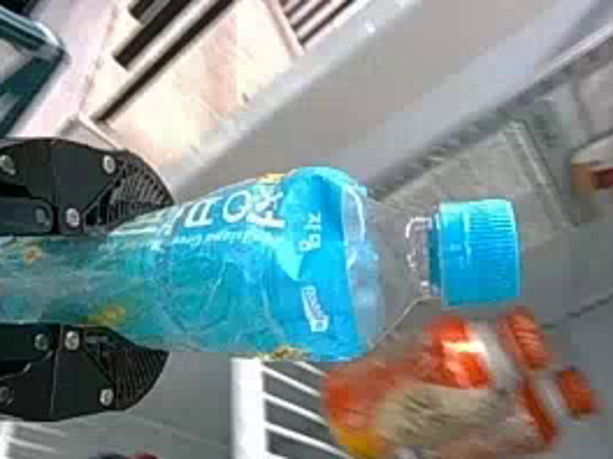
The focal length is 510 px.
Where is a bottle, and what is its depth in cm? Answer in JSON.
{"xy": [275, 272], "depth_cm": 13.2}
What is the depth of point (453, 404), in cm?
27.1
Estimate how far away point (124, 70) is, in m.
1.34
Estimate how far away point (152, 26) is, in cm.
133.5
